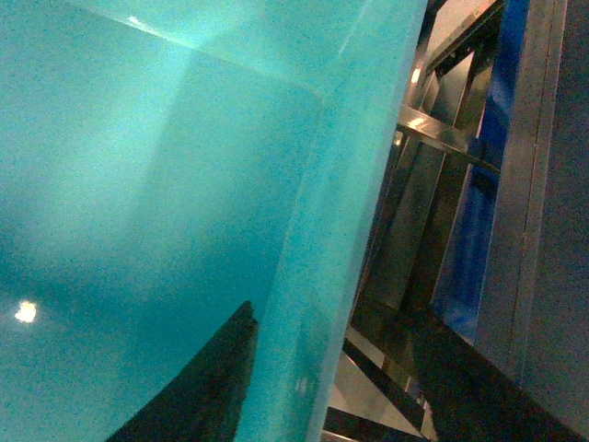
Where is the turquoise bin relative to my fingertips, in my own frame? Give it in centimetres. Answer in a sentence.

The fingertips need to go 6.2 cm to the left, 1.7 cm up and 9.5 cm forward.

